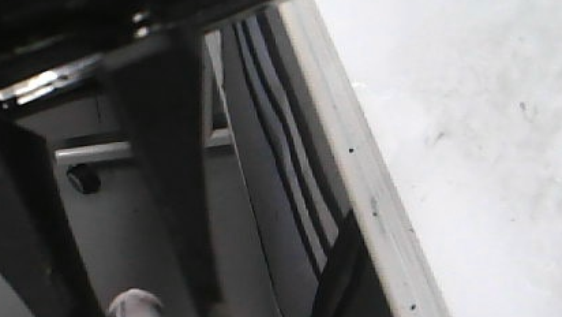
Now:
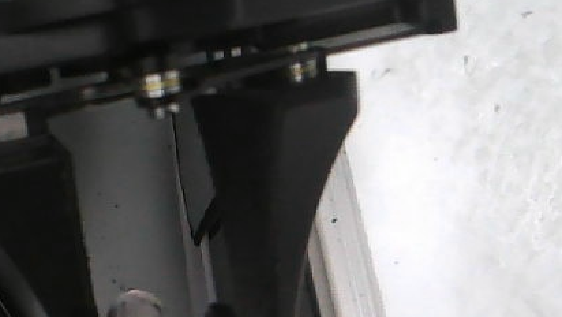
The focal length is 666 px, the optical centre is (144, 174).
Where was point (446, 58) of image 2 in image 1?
[502, 109]
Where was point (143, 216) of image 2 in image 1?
out of view
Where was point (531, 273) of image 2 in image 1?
out of view
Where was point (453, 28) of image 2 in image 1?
moved
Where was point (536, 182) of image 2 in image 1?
out of view
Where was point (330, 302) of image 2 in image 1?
out of view
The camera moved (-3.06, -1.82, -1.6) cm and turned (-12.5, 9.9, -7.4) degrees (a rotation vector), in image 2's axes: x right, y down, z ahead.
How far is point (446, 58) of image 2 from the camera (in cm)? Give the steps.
In image 1: (502, 109)
Lens distortion: small
Without the rotation = (502, 109) rotated by (12.5, -9.9, 7.4) degrees = (389, 6)
Disparity in x = 389 - 446 = -57 px
Pixels from centre = 389 - 144 = 245 px
Depth = (focal length * move right - pixels from centre * move ahead) / disparity = (666 * (-3.06) - 245 * (-1.6)) / (-57) = (-2037.96 - (-392)) / (-57) = -1645.96 / (-57) = 28.9 cm
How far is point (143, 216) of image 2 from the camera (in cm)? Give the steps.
In image 1: out of view, so can't triangulate
Depth by eye ~ 116.3 cm
